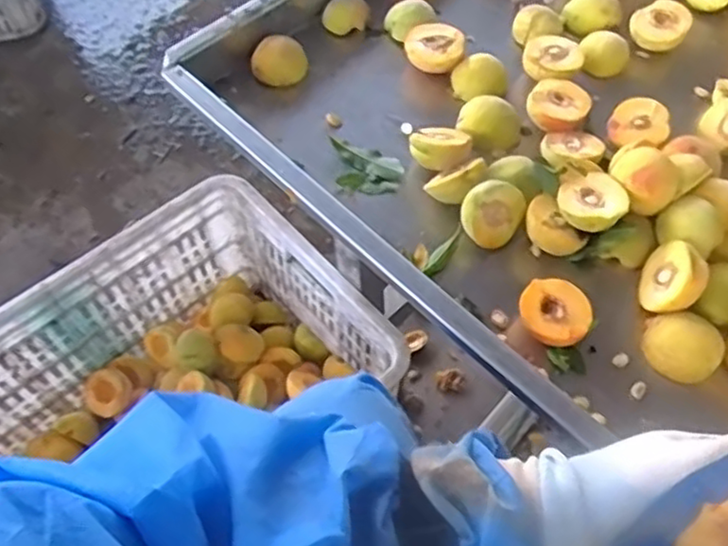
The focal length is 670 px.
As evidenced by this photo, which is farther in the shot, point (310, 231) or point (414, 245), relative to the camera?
point (310, 231)

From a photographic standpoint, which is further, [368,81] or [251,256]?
[251,256]

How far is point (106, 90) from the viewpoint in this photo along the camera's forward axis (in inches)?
46.77

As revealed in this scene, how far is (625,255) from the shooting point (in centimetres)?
61.0

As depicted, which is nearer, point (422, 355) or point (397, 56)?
point (397, 56)

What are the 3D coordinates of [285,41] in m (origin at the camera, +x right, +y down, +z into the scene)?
(-0.085, -0.250, 0.731)

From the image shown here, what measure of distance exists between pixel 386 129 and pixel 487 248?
0.617 feet

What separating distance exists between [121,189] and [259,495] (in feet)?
2.83

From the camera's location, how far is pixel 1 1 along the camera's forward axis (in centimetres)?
111.8

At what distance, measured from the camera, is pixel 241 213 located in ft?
2.78

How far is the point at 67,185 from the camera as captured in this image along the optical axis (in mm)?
1071

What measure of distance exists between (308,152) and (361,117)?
7.6cm

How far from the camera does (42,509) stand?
27.5cm

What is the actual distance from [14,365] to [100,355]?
11.5cm

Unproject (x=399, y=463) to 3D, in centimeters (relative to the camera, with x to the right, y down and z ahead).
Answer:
(1.9, 9.9, 35.2)

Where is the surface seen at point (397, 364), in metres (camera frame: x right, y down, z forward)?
(0.035, 0.097, 0.712)

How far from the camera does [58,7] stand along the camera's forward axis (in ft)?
4.04

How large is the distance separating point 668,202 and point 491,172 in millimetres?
157

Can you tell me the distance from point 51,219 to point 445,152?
710mm

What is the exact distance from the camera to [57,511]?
0.914ft

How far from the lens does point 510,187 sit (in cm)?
60.4

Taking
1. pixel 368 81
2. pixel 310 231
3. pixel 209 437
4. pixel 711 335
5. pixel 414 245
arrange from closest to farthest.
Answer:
pixel 209 437, pixel 711 335, pixel 414 245, pixel 368 81, pixel 310 231

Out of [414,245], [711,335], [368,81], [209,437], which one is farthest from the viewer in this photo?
[368,81]
